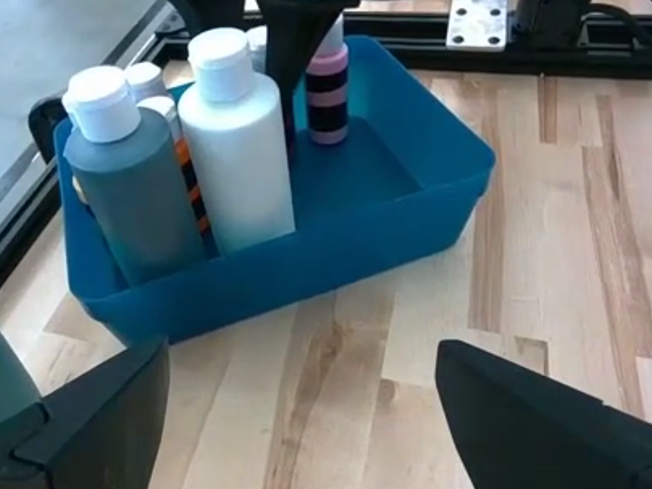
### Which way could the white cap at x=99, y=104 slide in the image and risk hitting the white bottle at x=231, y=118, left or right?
right

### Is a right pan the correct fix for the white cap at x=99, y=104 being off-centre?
no

